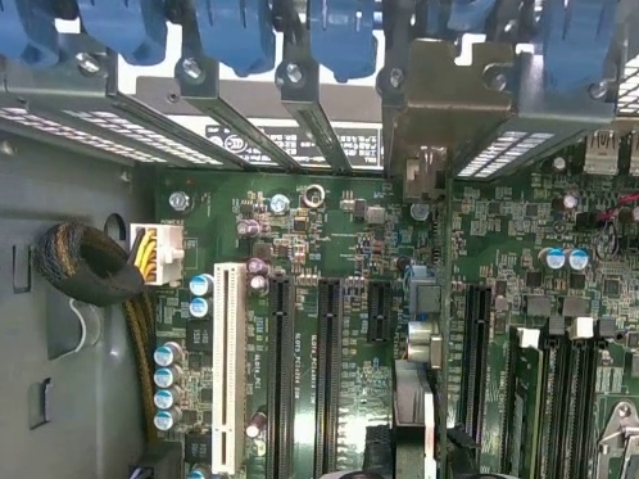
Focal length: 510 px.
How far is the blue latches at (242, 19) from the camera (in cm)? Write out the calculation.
True size: about 1.2 cm
Edge pixels: (199, 28), (268, 15)
Size in the image = sqrt((268 - 199)^2 + (28 - 15)^2) = 70 px
Distance = focal length * true size / size in the image = 510 * 1.2 / 70 = 8.7 cm
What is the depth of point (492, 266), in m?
0.213
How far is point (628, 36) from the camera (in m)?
0.107
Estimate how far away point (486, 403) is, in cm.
21.7
